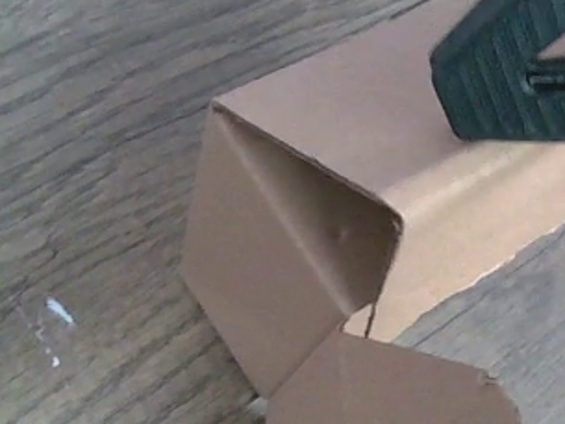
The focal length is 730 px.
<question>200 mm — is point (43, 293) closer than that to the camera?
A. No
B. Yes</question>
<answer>A</answer>
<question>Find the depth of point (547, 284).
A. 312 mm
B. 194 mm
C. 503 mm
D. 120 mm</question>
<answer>A</answer>
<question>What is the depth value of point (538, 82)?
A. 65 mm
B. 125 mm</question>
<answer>B</answer>
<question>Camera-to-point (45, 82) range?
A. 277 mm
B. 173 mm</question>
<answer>A</answer>
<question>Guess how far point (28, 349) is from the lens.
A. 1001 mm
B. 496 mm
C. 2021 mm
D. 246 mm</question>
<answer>D</answer>
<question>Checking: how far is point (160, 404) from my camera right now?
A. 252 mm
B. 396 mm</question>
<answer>A</answer>
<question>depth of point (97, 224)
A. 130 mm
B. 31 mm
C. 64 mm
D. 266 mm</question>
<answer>D</answer>
